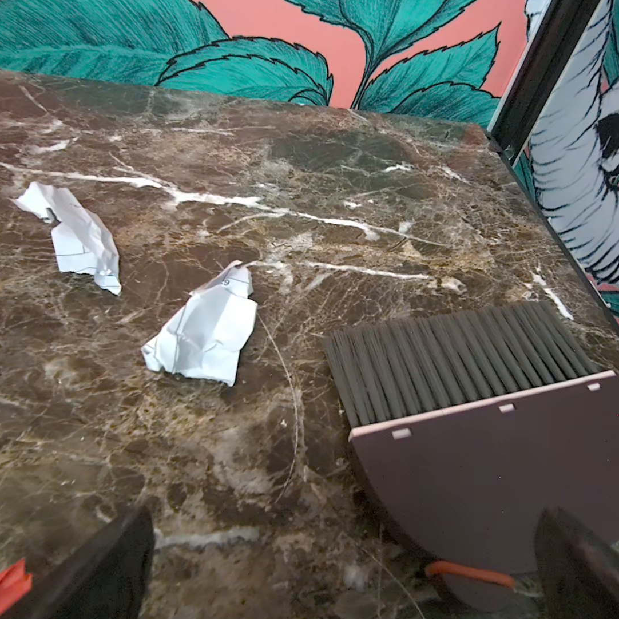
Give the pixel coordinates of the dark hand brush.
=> <498, 464>
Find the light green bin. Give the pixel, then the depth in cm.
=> No light green bin in view, so I can't say.
